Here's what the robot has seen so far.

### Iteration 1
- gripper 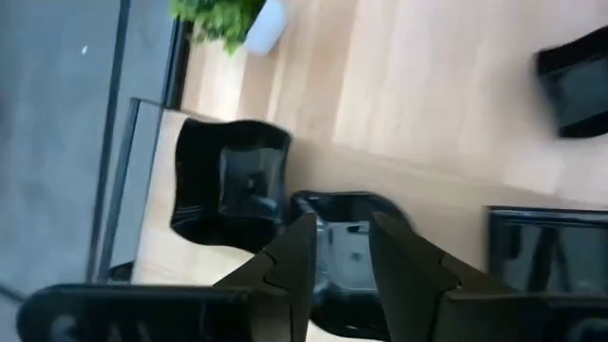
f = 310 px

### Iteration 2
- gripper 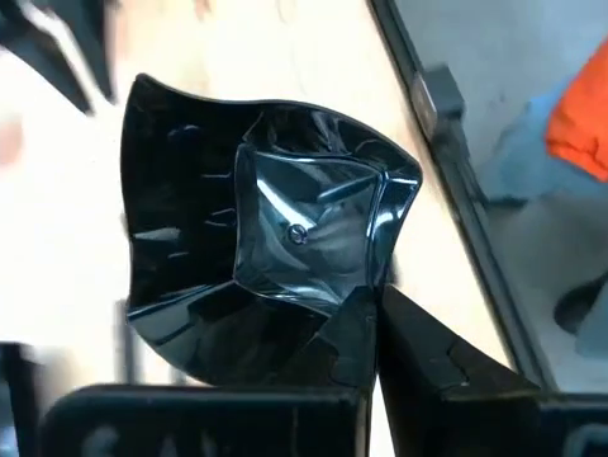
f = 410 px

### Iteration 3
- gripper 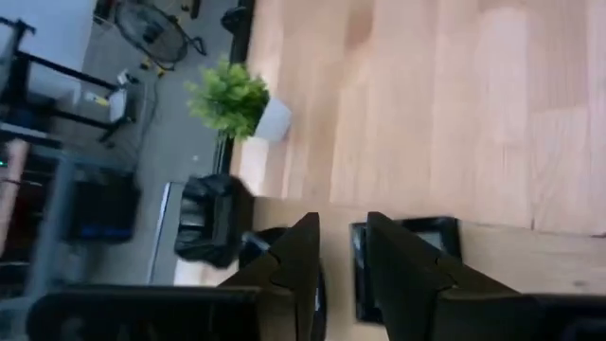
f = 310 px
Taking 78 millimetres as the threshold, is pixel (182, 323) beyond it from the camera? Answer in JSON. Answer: {"value": false}
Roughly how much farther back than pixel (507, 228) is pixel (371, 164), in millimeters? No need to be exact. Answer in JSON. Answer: {"value_mm": 225}
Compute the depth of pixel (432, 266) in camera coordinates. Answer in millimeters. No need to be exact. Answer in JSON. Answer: {"value_mm": 67}
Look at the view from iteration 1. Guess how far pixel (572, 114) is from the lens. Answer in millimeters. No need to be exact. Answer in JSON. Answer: {"value_mm": 289}
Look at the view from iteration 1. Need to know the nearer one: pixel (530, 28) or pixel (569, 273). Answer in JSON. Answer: {"value": "pixel (569, 273)"}
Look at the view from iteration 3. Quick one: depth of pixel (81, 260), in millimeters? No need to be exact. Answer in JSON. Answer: {"value_mm": 2997}
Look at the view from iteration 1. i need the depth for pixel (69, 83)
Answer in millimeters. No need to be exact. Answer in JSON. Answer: {"value_mm": 1801}
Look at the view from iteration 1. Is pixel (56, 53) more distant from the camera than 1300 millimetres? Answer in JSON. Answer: {"value": true}
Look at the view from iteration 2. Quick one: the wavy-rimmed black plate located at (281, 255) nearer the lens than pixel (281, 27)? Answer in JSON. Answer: {"value": true}
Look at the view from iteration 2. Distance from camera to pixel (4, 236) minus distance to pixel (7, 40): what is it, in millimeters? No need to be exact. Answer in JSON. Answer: {"value_mm": 168}
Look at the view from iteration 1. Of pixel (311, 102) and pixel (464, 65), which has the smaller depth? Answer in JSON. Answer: {"value": "pixel (464, 65)"}
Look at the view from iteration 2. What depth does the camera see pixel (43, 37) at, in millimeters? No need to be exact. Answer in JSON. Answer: {"value_mm": 287}
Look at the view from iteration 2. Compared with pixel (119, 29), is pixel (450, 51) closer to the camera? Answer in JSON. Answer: {"value": false}
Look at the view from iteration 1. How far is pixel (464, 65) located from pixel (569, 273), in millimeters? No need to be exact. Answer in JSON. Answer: {"value_mm": 237}
